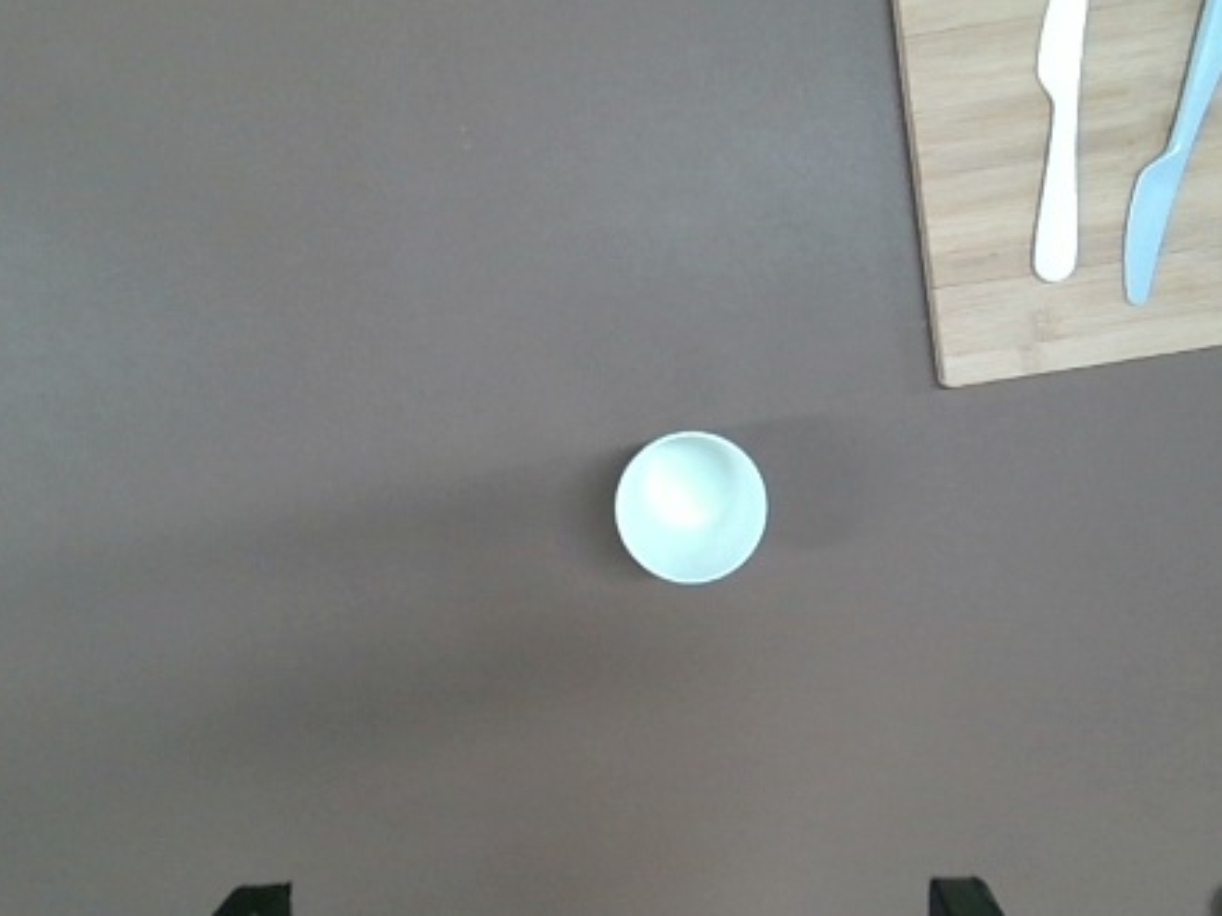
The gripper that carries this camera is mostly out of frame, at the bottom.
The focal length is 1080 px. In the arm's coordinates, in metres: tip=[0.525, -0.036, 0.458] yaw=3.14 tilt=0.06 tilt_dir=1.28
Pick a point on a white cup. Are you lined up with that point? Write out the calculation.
White cup: at (691, 502)
Spot straight below the gripper: (668, 475)
Error right in the picture ≈ 0.013 m
Error up in the picture ≈ -0.015 m
Picture right, in the arm's axes = (cos(yaw), sin(yaw)) = (cos(3.14), sin(3.14)) = (-1.000, 0.002)
Picture up, in the arm's axes = (-sin(yaw), cos(yaw)) = (-0.002, -1.000)
Move = error right * picture right + error up * picture up = 0.013 * (-1.000, 0.002) + (-0.015) * (-0.002, -1.000) = (-0.013, 0.015) m
New position = tip + move = (0.525, -0.036) + (-0.013, 0.015) = (0.512, -0.021) m
Length of the move = sqrt((-0.013)^2 + 0.015^2) = 0.01985 m
Lined up (within 0.02 m)? 0.01985 < 0.02, so yes
